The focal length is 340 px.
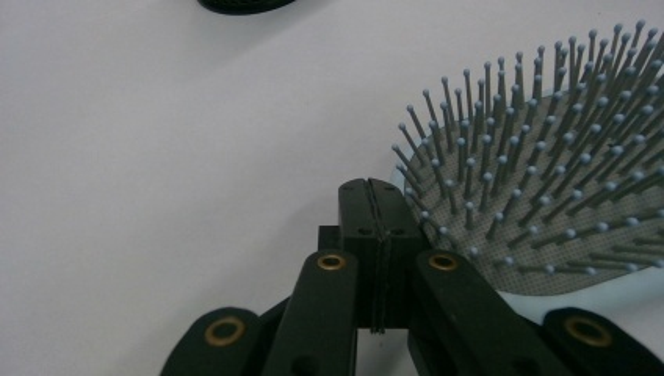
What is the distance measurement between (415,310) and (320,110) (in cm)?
10.0

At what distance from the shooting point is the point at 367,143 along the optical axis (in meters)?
0.137

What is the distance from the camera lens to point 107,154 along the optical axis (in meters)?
0.149

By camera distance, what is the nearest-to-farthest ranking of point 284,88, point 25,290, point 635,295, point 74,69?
point 635,295, point 25,290, point 284,88, point 74,69

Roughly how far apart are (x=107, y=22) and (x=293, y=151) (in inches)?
6.66

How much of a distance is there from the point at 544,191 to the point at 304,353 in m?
0.077

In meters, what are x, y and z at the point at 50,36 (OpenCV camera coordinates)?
(-0.174, -0.094, 0.208)

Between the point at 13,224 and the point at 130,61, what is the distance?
100mm

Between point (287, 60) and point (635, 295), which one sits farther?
point (287, 60)

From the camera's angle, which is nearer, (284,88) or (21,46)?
(284,88)

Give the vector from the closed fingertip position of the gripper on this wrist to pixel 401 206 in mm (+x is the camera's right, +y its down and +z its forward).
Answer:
(9, -3, -23)

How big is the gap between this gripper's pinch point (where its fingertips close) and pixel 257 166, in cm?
4.9

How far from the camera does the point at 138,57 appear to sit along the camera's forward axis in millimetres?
187

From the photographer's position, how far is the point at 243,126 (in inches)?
5.90

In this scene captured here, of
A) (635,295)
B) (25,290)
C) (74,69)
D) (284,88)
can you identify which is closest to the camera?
(635,295)

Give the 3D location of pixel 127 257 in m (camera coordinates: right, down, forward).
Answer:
(-0.073, 0.025, 0.121)

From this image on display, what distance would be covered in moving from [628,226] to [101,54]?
24.9cm

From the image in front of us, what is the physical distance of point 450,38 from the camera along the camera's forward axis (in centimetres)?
16.8

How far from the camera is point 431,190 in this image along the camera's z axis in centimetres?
10.3

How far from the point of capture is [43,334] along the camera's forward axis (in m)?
0.109

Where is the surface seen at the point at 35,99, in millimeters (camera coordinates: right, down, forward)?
(-155, -46, 176)

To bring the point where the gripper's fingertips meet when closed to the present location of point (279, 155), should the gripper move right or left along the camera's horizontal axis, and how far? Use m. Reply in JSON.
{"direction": "left", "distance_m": 0.031}

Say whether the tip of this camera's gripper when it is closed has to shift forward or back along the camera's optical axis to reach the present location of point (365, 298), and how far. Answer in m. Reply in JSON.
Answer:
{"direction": "back", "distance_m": 0.036}

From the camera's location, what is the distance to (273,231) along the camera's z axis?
12.1 centimetres

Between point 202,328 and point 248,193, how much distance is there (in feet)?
0.253

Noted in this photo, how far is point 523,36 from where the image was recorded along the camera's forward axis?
16.3 centimetres

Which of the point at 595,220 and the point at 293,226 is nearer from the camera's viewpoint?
the point at 595,220
